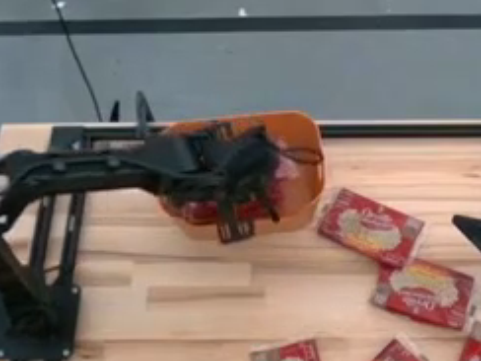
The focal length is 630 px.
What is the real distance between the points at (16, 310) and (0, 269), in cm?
10.8
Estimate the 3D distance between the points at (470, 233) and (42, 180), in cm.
54.8
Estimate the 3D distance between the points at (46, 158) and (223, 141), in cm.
30.0
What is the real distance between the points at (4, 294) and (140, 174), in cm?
29.1
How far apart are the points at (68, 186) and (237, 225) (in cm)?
29.2
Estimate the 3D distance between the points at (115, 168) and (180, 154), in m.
0.084
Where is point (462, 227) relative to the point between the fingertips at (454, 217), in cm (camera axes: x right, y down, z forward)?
0.9, 1.4, -1.0
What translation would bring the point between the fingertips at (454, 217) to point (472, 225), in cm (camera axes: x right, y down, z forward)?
2.1, 1.1, -1.5
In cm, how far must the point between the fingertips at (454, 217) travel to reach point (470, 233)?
3.2
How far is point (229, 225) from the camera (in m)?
0.952
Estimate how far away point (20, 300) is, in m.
0.884
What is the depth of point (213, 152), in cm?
82.0
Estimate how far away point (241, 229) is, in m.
0.949
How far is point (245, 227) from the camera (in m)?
0.948
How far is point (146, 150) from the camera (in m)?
0.771
